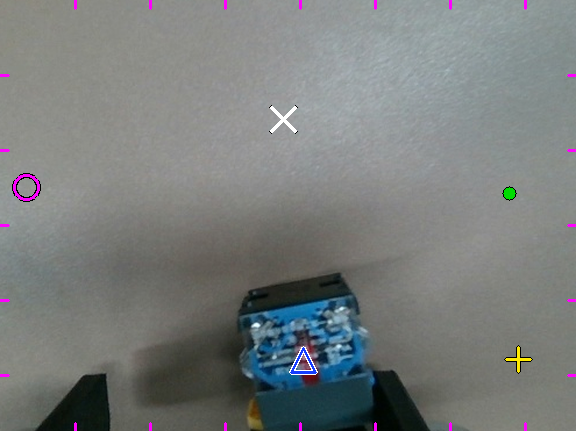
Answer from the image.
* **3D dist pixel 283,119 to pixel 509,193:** 77 millimeters
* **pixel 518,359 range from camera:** 153 millimeters
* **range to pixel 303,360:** 127 millimeters
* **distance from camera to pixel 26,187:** 148 millimeters
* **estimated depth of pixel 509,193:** 147 millimeters
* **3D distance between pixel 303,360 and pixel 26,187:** 108 millimeters
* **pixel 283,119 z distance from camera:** 145 millimeters
